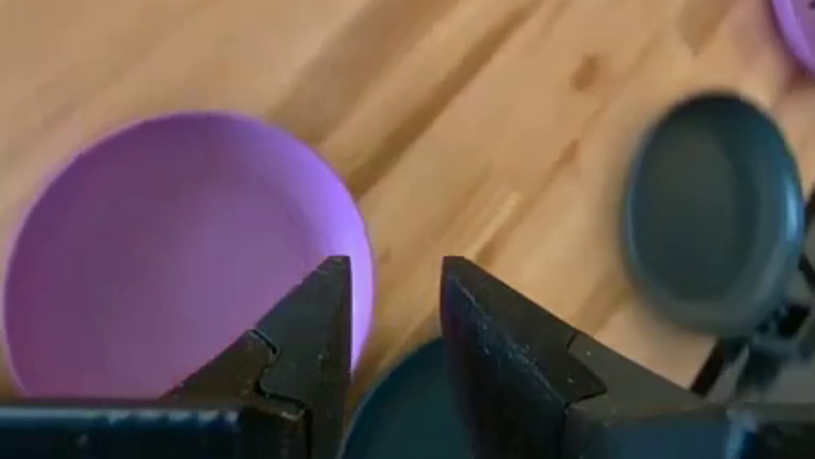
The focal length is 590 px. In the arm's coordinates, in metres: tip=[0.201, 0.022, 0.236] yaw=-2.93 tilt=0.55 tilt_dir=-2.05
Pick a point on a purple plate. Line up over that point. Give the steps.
Purple plate: pixel (185, 222)
Going straight down, the gripper lands at: (211, 240)
Gap right in the image ≈ -0.014 m
Gap up in the image ≈ 0.011 m
Image right, in the arm's axes = (cos(yaw), sin(yaw)) = (cos(-2.93), sin(-2.93)) = (-0.978, -0.210)
Image up, in the arm's axes = (-sin(yaw), cos(yaw)) = (0.210, -0.978)
Move = gap right × image right + gap up × image up = -0.014 × (-0.978, -0.210) + 0.011 × (0.210, -0.978) = (0.016, -0.008) m
Target = tip + move = (0.201, 0.022) + (0.016, -0.008) = (0.217, 0.014) m
Length of the move = √(0.016² + (-0.008)²) = 0.018 m
Lined up before the move (within 0.02 m)? 0.018 < 0.02, so yes
